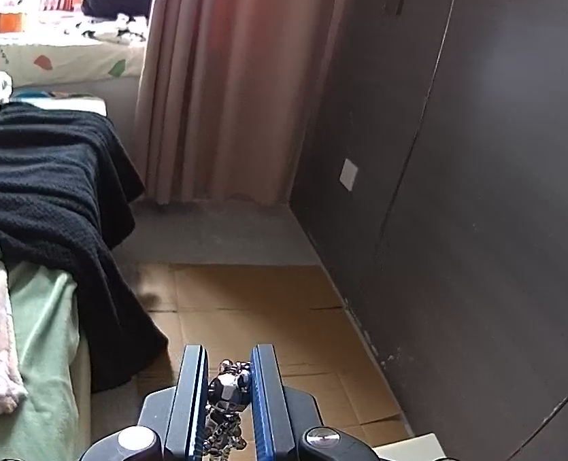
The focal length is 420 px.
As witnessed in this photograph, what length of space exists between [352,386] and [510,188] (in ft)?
2.14

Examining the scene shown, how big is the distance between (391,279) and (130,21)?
1.28 m

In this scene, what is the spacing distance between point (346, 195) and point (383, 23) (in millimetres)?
586

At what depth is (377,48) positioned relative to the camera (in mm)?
1224

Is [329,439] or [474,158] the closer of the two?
[329,439]

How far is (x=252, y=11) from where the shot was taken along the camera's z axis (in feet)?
4.29

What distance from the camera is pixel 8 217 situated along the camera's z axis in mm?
554

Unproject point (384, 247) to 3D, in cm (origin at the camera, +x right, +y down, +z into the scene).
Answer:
(29.3, 4.6, 119.3)

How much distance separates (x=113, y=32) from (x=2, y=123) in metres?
0.62

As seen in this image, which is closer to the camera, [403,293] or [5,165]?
[5,165]

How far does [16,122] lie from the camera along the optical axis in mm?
926

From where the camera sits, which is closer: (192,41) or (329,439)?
(329,439)

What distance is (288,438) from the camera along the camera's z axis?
7.9 centimetres

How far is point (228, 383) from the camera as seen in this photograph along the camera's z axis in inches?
4.93

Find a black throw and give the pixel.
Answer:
(60,198)

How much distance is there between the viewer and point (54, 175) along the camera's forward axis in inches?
30.72

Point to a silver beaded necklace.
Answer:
[226,405]

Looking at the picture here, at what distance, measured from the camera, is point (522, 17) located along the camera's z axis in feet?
2.30

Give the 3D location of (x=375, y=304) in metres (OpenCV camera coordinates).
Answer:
(0.274, 0.217, 1.212)
